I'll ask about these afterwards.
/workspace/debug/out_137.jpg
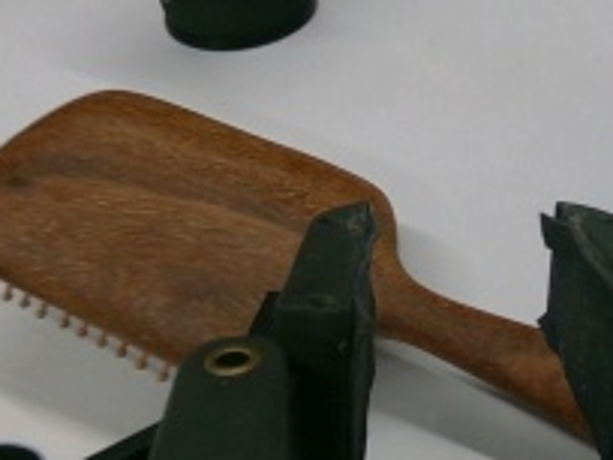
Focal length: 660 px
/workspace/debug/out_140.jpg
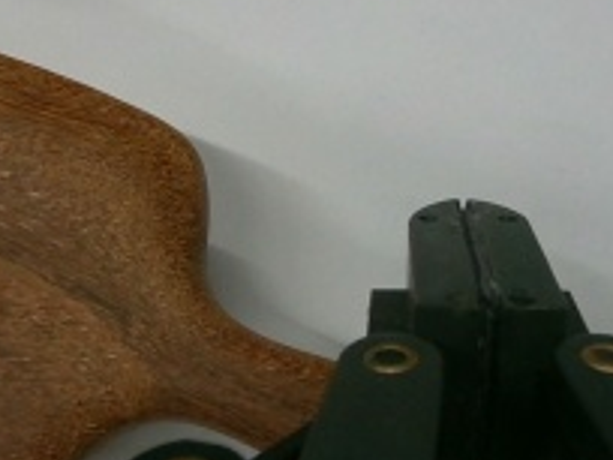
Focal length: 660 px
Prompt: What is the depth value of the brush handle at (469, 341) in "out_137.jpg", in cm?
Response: 16.9 centimetres

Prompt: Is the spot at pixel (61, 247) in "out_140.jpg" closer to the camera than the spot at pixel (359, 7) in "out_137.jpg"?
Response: yep

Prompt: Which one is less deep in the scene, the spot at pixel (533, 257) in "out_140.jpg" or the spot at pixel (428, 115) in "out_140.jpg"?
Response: the spot at pixel (533, 257) in "out_140.jpg"

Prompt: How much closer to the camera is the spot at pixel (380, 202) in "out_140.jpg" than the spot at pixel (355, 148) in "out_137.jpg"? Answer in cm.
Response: 12.2 centimetres

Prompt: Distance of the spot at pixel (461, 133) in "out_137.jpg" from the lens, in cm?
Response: 27.1 centimetres

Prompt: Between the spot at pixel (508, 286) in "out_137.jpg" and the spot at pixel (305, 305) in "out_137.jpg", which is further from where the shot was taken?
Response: the spot at pixel (508, 286) in "out_137.jpg"

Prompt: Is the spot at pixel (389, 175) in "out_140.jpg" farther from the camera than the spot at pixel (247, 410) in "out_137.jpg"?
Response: yep

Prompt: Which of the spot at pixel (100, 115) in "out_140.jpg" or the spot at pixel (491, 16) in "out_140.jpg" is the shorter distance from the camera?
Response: the spot at pixel (100, 115) in "out_140.jpg"

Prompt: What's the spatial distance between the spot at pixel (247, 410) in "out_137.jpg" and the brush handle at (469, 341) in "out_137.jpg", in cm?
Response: 11.7 centimetres

